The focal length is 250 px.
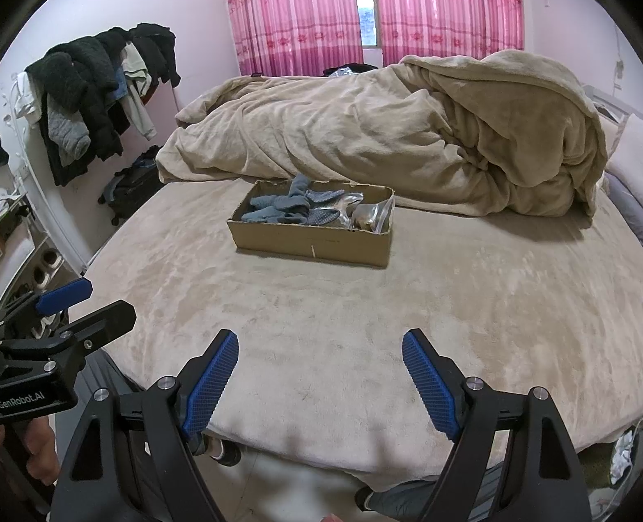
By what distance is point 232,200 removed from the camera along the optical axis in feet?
1.788

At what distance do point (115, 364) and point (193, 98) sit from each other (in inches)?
91.06

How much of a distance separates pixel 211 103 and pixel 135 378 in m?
0.755

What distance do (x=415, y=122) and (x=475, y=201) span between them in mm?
206

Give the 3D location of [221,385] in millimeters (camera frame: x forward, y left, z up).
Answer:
(91, 42, -52)

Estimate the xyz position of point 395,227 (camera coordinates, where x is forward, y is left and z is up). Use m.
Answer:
(0.438, -0.132, 0.061)

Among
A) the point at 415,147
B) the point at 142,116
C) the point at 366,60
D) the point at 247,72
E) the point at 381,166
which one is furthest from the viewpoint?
the point at 247,72

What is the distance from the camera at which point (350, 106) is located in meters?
0.470

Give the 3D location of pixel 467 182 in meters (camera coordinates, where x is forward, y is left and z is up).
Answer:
(0.432, -0.294, 0.159)

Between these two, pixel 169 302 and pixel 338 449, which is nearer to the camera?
pixel 338 449

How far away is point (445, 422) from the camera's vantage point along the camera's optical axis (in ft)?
0.214

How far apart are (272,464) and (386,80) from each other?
110.6 centimetres

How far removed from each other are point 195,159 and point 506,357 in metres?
0.824

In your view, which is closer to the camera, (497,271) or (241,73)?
(497,271)

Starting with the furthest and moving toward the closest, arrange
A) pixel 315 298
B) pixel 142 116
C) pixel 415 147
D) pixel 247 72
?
pixel 247 72, pixel 142 116, pixel 415 147, pixel 315 298

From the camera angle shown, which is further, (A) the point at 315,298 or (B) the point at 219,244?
(B) the point at 219,244

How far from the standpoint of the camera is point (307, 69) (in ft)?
6.972

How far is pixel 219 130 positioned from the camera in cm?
55.4

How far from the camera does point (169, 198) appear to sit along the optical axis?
602mm

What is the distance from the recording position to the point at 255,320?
12.87 inches

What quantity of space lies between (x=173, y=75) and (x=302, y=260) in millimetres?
1751

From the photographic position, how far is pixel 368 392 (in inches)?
9.98

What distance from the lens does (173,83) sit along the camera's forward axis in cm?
117.7
